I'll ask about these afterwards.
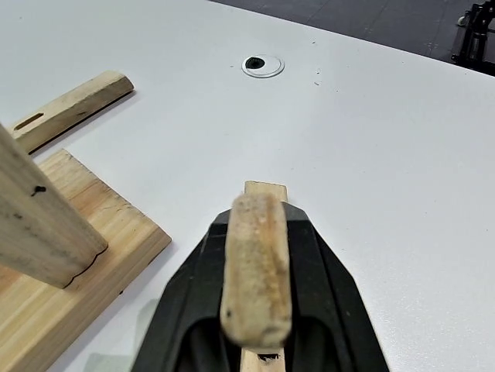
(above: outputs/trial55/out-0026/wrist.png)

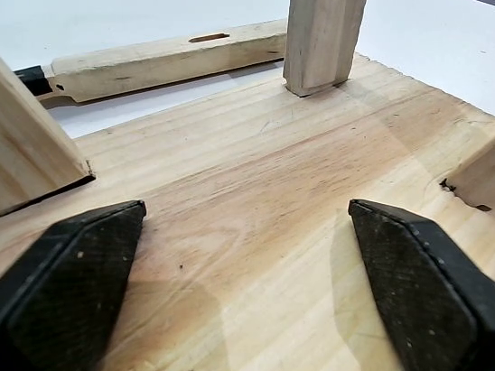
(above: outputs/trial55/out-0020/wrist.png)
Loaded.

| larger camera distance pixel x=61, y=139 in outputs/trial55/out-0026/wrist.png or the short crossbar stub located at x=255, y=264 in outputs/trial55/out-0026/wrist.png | Pixel x=61, y=139 in outputs/trial55/out-0026/wrist.png |
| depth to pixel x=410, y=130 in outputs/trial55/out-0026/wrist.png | 22.6 cm |
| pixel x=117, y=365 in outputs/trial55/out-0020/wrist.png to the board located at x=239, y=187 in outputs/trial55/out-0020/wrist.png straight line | 7.1 cm |
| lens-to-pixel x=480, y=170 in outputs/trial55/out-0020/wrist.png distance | 10.7 cm |
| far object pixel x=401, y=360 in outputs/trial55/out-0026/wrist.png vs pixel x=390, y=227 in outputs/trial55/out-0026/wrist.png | Pixel x=390, y=227 in outputs/trial55/out-0026/wrist.png |
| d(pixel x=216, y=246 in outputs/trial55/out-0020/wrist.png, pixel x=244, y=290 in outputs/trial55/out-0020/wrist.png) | 1.8 cm |
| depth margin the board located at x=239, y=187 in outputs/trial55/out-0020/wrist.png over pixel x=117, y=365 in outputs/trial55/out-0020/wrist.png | 4.4 cm |
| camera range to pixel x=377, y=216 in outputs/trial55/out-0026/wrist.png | 18.5 cm |
